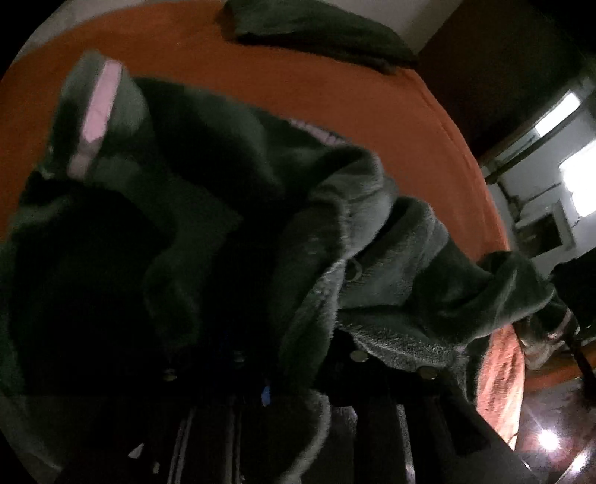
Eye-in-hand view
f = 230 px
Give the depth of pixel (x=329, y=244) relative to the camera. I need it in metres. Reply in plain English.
From where the picture was taken, pixel (x=329, y=244) is about 0.09 m away.
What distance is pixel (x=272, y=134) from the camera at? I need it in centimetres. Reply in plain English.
Measured from the camera, pixel (x=272, y=134) is 13 cm away.
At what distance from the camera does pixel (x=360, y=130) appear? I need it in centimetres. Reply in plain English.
The depth of pixel (x=360, y=130) is 20 cm.
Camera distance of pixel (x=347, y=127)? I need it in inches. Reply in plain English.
The camera sees pixel (x=347, y=127) at a depth of 8 in.
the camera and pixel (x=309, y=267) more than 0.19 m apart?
No.
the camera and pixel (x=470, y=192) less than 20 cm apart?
No.
